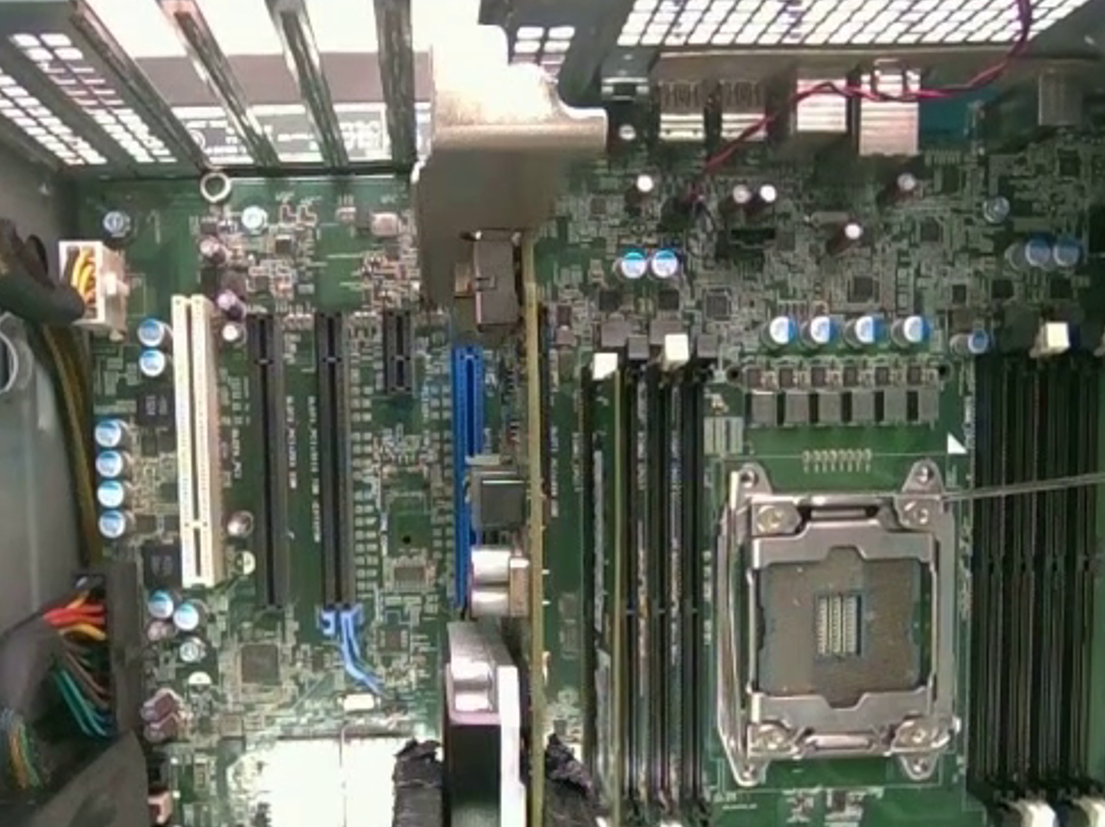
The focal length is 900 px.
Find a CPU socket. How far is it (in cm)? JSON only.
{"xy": [835, 584], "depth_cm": 28.1}
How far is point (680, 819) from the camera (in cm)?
28.0
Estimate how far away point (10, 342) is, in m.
0.226
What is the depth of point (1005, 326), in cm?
26.7
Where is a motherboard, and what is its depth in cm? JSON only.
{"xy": [823, 657], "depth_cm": 28.2}
